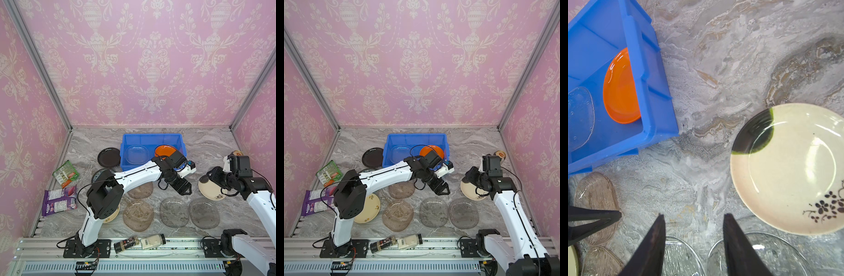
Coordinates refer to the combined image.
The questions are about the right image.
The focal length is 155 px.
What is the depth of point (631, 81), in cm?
32.2
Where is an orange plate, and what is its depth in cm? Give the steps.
Location: (621, 88)
Edge pixels: (613, 59), (625, 124)
Size in the image = √((625 - 613)² + (124 - 59)²) = 66 px
Physical size ≈ 13.8 cm
Depth = focal length × physical size / size in the image = 155 × 13.8 / 66 = 32.4 cm
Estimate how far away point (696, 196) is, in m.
0.27
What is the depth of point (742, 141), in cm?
22.5
